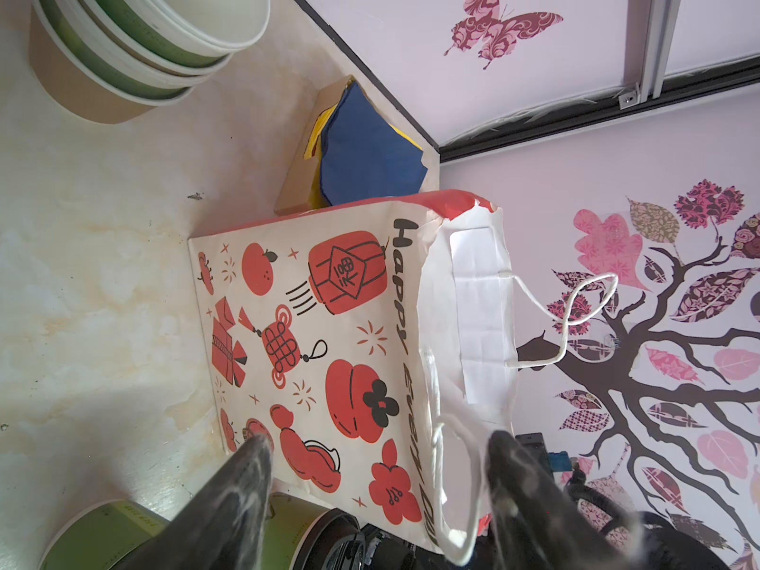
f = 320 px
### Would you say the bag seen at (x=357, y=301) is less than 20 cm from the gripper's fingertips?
Yep

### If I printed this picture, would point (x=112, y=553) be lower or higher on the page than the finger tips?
Lower

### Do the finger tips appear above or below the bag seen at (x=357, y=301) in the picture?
Below

